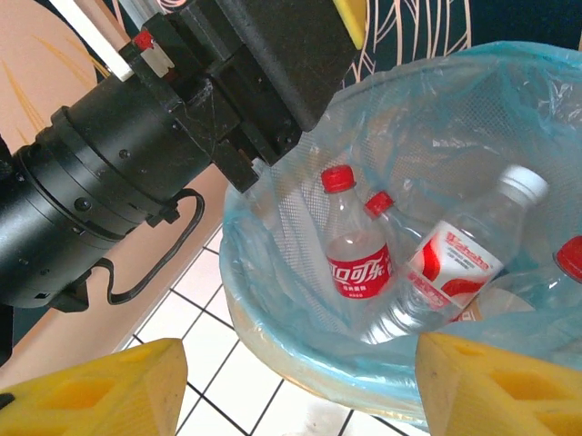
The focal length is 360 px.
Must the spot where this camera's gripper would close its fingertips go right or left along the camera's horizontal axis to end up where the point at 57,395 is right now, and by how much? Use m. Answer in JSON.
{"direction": "left", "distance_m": 0.046}

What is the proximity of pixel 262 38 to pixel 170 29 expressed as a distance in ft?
0.107

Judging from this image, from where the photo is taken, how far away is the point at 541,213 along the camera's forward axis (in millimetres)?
290

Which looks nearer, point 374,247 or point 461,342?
point 461,342

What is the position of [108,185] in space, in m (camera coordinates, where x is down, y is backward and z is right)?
(-0.014, -0.143, -0.073)

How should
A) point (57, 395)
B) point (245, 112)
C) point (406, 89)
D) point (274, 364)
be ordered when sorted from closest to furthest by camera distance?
point (57, 395) → point (245, 112) → point (274, 364) → point (406, 89)

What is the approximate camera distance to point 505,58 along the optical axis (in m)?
0.252

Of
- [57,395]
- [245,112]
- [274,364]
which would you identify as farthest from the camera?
[274,364]

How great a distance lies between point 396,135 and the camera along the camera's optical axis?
1.109 feet

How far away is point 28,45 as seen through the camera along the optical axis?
1.651 ft

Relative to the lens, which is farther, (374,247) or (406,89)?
(374,247)

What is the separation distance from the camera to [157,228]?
70.9 centimetres

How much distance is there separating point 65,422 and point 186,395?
52.6 centimetres

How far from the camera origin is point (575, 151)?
232 millimetres

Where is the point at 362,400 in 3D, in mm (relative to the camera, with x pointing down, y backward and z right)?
(84, -168, 34)

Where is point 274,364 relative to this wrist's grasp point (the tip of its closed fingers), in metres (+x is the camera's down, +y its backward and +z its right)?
(0.044, -0.104, -0.011)

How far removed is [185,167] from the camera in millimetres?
154

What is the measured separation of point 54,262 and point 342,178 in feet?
0.791

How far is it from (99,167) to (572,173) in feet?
0.937

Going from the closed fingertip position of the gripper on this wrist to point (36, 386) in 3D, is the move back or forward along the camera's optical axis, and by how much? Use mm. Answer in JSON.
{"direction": "back", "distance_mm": 26}

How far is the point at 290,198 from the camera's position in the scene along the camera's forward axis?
0.319 meters

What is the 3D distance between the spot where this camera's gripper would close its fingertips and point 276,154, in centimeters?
7.9

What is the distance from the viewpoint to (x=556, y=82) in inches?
8.84

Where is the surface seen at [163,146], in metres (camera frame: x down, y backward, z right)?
(-0.030, -0.145, -0.052)

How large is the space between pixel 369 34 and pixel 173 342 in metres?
0.438

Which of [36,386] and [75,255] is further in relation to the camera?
[75,255]

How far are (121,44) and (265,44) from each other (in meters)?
0.589
